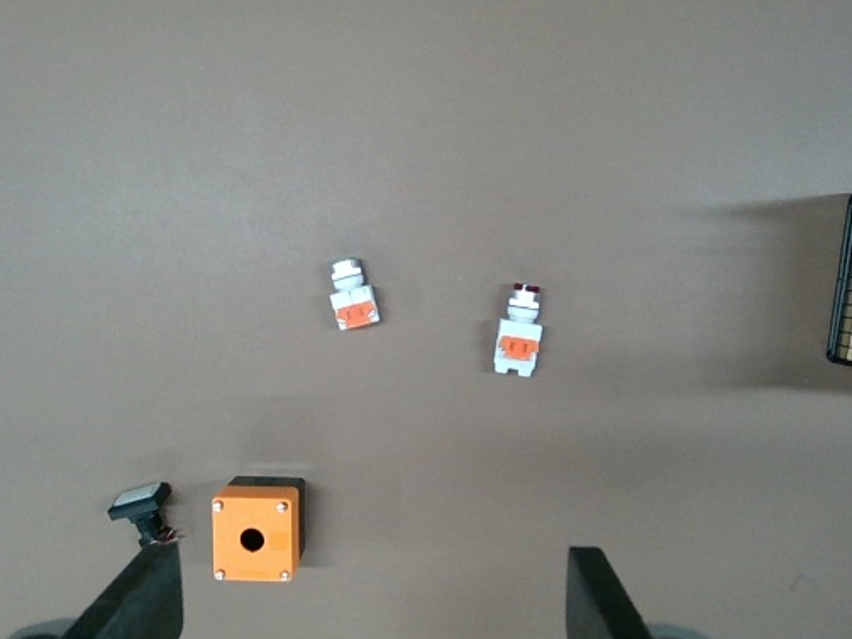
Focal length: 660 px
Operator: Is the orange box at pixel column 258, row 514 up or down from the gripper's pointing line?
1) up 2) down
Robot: 2) down
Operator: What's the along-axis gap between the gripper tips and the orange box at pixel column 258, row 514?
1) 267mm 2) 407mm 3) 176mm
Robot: 2) 407mm
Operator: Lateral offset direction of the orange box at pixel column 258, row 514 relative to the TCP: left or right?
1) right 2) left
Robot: 2) left
